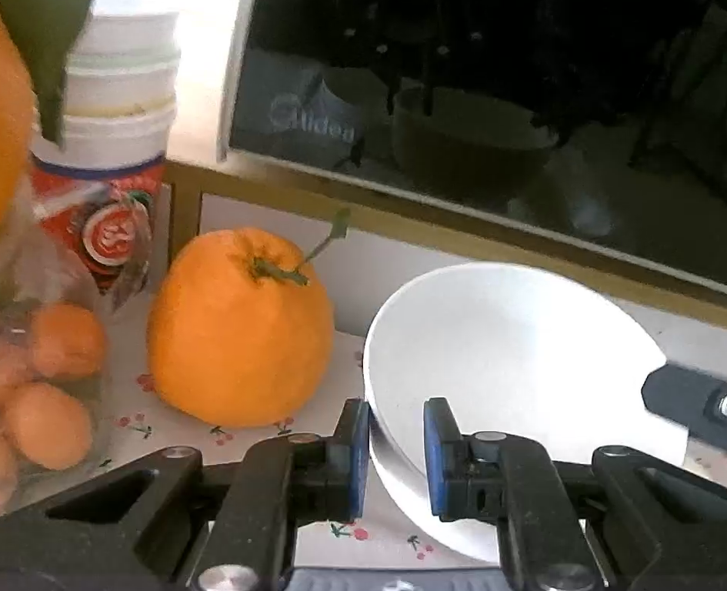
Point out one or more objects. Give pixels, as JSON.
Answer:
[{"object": "black-glass microwave oven", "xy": [555, 26]}]

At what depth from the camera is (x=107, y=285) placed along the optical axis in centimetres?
29.9

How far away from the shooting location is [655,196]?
27.7 centimetres

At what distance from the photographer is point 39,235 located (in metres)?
0.207

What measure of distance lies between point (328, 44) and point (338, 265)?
157 millimetres

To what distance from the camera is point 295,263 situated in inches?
11.12

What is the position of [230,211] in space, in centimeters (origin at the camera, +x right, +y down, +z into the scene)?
(-8.4, -5.3, 35.3)

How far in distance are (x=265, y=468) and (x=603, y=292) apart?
33.9 centimetres

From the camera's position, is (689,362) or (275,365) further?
(689,362)

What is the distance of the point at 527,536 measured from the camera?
2.68 inches

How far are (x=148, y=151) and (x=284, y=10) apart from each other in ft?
0.337

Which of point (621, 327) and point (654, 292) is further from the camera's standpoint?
point (654, 292)

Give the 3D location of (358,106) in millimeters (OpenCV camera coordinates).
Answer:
(-3, -88, 260)

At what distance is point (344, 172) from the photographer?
0.282 m

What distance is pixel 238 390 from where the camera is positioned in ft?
0.882

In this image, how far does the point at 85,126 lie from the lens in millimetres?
238

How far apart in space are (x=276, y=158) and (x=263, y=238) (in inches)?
1.63
